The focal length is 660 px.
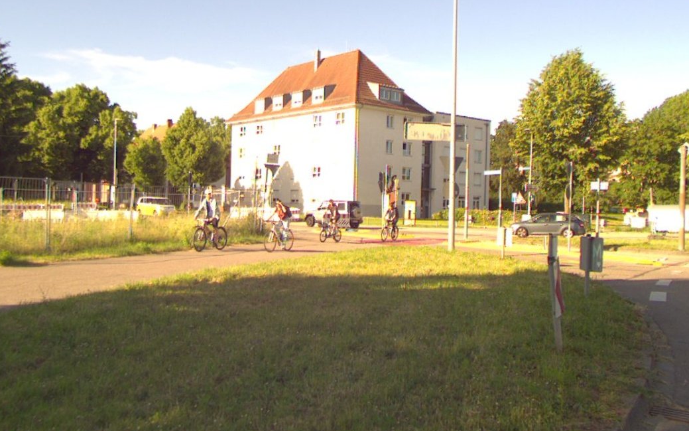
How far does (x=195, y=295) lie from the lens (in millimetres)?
9976

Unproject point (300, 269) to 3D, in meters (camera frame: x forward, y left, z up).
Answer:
(13.82, 0.95, -1.08)

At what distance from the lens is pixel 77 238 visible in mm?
17648

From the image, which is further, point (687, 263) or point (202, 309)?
point (687, 263)

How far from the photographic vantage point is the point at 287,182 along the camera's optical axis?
76.9 metres

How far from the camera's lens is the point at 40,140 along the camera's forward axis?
75.8 metres

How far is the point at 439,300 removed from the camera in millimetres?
9498

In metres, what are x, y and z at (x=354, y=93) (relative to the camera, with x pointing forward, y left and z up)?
(68.68, -0.87, 12.18)

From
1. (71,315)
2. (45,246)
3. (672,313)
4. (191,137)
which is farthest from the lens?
(191,137)

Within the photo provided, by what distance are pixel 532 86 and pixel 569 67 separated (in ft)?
8.62

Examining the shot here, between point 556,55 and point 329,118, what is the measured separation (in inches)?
1148

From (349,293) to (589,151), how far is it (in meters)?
39.7

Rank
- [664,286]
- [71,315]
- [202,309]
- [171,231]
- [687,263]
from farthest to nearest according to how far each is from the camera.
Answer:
[171,231] → [687,263] → [664,286] → [202,309] → [71,315]

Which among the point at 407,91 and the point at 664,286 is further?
the point at 407,91

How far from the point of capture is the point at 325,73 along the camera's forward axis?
76849 millimetres

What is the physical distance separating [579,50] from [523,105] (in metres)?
4.96

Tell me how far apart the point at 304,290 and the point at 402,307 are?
2.36 meters

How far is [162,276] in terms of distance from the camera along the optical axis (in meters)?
11.6

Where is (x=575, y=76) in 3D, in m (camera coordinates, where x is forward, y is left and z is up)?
(45.23, -15.09, 8.80)

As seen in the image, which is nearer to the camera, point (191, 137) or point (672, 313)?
point (672, 313)

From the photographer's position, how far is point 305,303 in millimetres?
9363

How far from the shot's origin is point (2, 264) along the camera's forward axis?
1335cm

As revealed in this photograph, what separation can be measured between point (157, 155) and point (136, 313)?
2778 inches
